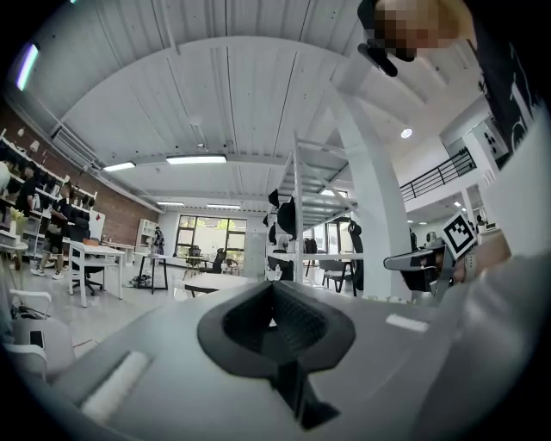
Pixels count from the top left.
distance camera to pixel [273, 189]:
12.7 feet
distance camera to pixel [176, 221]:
14.4 feet
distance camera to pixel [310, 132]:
5.8 feet
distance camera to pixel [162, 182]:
10.7 feet
